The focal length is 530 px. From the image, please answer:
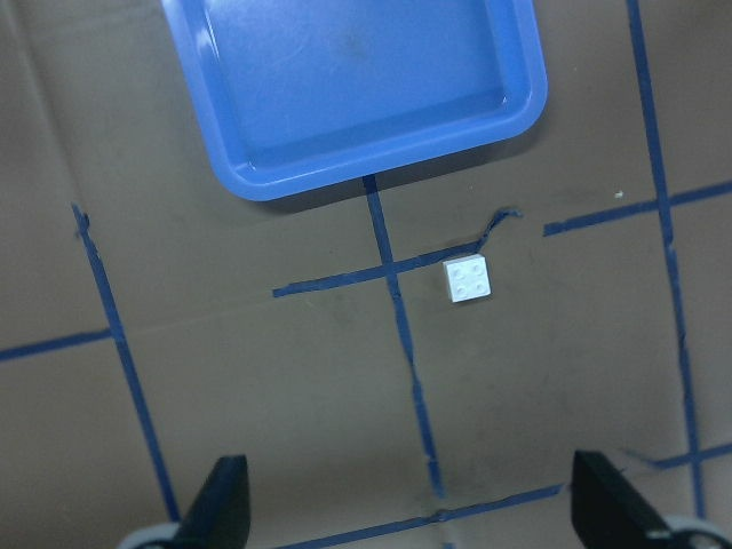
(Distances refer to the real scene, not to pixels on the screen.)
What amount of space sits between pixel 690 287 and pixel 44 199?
553 millimetres

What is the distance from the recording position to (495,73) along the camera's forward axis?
1.404 ft

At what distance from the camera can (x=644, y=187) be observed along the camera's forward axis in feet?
1.466

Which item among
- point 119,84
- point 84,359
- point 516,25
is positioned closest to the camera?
point 516,25

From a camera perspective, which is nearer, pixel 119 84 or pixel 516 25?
pixel 516 25

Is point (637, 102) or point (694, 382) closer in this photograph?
point (637, 102)

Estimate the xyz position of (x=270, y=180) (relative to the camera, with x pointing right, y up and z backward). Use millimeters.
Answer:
(-76, 73, -414)

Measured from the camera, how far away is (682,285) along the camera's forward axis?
0.461 m

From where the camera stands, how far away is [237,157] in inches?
16.50

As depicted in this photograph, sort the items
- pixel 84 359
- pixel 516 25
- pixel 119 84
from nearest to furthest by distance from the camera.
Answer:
pixel 516 25 → pixel 119 84 → pixel 84 359

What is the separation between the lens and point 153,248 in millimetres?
446

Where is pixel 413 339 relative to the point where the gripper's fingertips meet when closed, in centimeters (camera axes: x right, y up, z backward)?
(2.7, 0.1, -30.3)

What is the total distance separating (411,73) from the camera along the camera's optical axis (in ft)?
1.402

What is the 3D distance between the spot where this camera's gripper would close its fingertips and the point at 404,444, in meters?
0.333

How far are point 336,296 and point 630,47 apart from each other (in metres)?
0.315

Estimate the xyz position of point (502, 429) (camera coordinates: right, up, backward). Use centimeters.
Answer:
(12.1, -13.9, -47.8)

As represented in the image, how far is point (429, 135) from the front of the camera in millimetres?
420

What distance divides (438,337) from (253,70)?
269 mm

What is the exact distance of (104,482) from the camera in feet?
1.569

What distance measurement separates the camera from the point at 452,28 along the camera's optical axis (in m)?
0.423

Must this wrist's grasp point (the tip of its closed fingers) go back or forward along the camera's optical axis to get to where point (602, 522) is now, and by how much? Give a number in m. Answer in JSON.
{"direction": "back", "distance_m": 0.034}

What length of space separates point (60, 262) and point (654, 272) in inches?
19.95

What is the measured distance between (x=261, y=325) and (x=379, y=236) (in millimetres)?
127

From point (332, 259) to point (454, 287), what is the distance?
105 mm

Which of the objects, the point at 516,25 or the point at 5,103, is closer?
the point at 516,25

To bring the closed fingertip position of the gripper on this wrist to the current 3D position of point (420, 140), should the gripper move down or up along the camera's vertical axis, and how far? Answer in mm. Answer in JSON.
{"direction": "up", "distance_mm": 162}

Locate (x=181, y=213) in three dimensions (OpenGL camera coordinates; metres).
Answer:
(-0.155, 0.051, -0.442)
